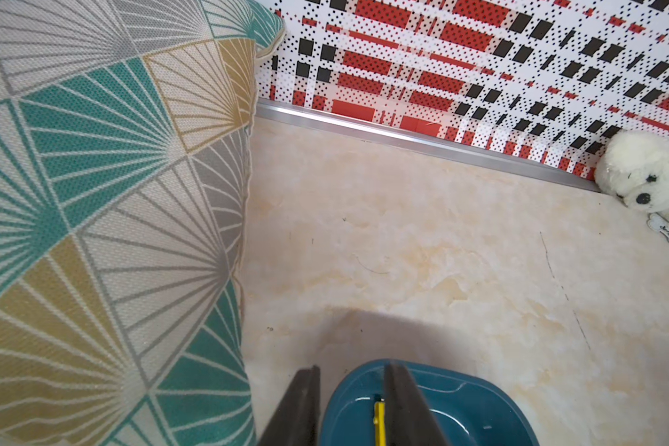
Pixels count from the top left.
The Euclidean distance from the gripper fingertips to the patterned pillow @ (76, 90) is 20.4 cm.
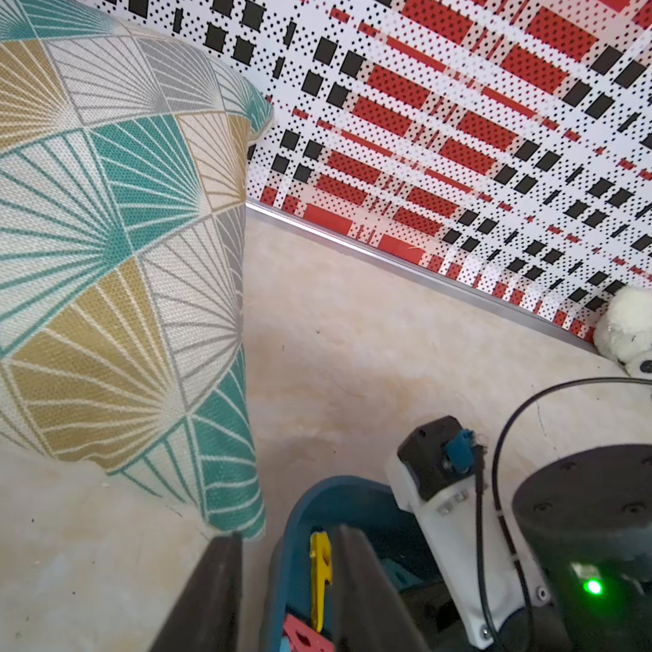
The Euclidean distance from the gripper fingertips to the yellow clothespin is 23.1 cm.
